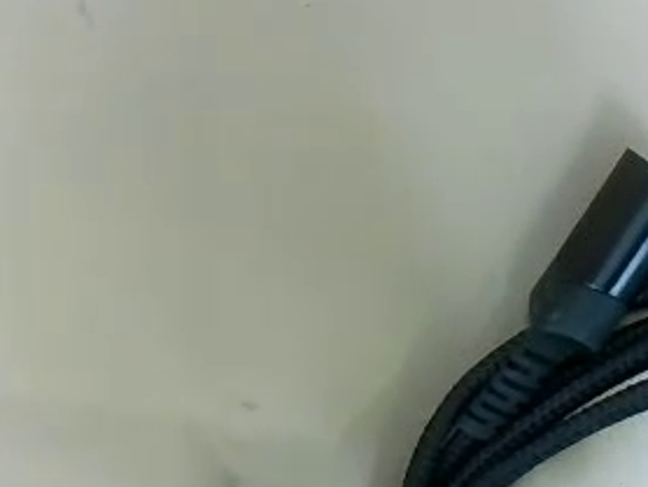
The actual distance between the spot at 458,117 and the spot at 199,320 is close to 0.06 m.
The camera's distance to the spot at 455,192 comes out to 0.14 m.
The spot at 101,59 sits 0.14 m from the camera.
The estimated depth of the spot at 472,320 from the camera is 0.15 m.
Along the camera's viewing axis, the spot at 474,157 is 0.14 m out.
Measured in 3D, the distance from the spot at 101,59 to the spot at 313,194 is 0.04 m.
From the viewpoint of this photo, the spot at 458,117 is 0.14 m away.
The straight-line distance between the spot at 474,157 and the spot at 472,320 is 0.03 m.
